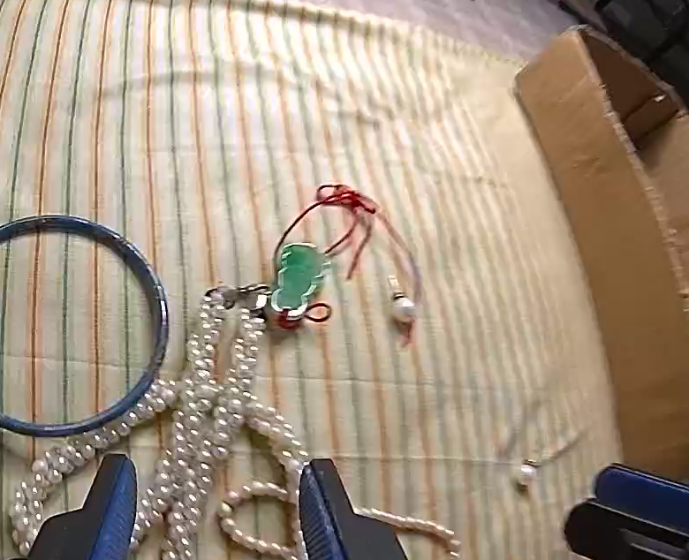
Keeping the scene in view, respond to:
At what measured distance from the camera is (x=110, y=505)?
3.17 inches

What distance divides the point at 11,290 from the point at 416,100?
0.703ft

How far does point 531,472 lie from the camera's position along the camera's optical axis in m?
0.209

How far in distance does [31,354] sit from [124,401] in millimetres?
30

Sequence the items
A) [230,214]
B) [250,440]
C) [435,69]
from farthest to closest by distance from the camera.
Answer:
1. [435,69]
2. [230,214]
3. [250,440]

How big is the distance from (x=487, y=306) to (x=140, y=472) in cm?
15.7

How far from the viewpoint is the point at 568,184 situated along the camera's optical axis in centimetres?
29.3

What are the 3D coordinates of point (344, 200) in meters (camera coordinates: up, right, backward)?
(0.031, 0.001, -0.215)

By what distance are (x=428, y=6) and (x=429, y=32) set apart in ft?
0.154

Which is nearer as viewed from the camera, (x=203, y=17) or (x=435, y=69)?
(x=203, y=17)

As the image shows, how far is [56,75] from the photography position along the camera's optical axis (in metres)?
0.175

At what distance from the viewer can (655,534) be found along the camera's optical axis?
0.139 meters

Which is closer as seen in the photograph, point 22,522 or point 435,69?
point 22,522

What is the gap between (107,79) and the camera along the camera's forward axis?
0.185 metres

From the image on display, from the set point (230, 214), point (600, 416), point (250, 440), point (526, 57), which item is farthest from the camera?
point (526, 57)

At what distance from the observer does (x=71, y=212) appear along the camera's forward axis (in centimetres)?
15.7

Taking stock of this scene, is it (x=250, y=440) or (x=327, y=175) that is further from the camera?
(x=327, y=175)

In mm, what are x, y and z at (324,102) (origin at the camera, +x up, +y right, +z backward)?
(79, -6, -235)

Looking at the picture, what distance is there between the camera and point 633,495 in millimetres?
165

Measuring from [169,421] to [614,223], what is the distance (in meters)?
0.235

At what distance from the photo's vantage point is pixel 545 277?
0.261m

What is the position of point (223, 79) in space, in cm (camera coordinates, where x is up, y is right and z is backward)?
(8.4, -4.7, -21.2)

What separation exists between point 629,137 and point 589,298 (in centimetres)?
20.3
